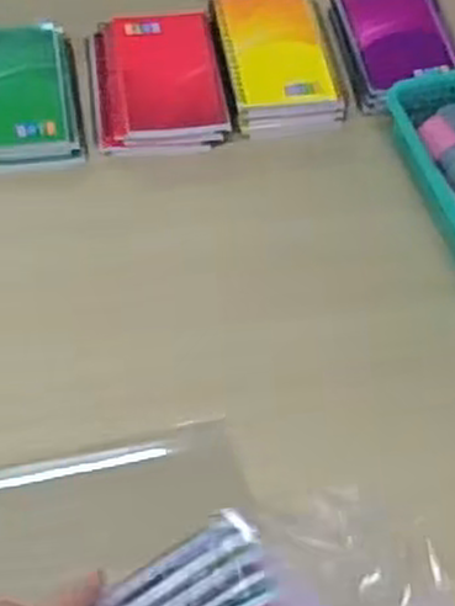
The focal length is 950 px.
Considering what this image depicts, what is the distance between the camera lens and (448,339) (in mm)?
800

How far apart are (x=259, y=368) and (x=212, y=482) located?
0.199m

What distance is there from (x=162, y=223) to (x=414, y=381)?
25.2cm

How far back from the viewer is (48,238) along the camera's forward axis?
2.533 feet

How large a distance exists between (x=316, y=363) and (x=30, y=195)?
0.933 feet

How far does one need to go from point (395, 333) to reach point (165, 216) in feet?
0.722

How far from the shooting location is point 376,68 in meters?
0.840

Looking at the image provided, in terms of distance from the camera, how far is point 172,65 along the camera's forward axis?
2.606 ft

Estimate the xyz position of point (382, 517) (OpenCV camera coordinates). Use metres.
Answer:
(0.131, 0.182, 0.803)

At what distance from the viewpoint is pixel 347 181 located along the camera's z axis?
82.4 centimetres

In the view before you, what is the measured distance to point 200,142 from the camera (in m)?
0.793

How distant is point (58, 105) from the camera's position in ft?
2.546

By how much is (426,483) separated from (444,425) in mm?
51

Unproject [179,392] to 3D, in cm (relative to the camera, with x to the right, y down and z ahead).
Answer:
(-4.2, 7.7, 81.6)

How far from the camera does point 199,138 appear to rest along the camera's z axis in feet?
2.595

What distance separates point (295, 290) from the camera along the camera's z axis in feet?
2.732

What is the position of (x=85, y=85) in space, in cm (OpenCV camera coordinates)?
(-12.3, -18.8, 82.0)

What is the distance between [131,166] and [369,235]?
0.703 feet
